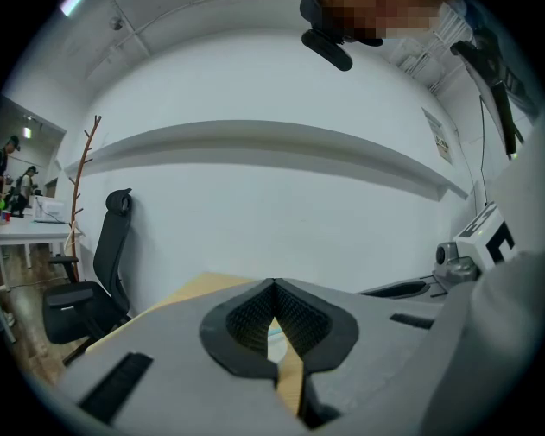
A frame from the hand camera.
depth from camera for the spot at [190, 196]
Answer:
66.9cm
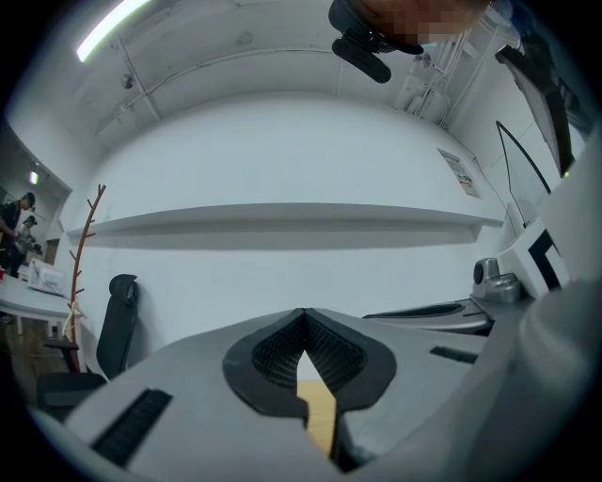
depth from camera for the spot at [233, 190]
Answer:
61.5cm
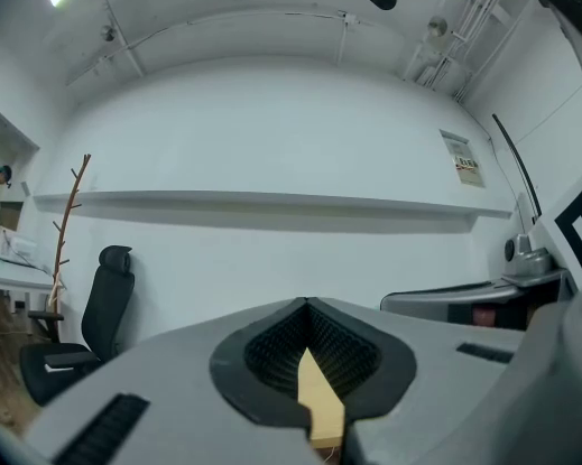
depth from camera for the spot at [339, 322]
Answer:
7.6cm
